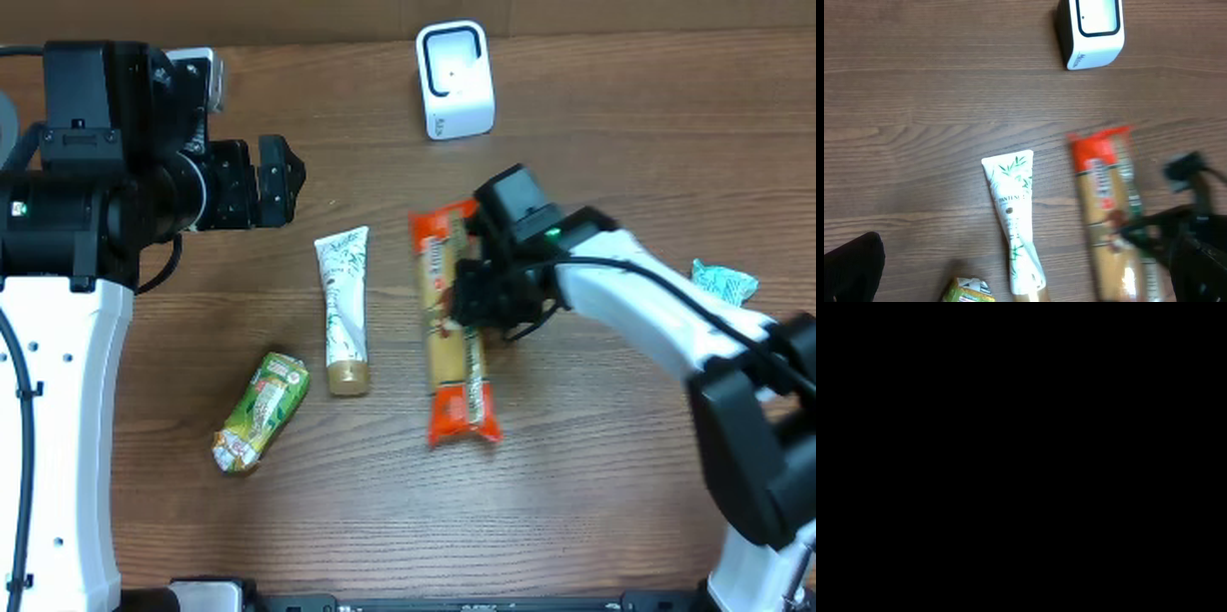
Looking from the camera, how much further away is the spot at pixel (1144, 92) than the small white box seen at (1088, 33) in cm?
About 7.9 cm.
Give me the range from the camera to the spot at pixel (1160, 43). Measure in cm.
About 52.5 cm.
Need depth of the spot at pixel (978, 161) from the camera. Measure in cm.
About 40.7 cm.
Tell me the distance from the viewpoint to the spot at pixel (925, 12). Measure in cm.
About 43.8 cm.
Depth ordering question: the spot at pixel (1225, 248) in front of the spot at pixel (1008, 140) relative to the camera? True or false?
True.
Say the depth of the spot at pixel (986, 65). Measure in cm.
About 44.1 cm.
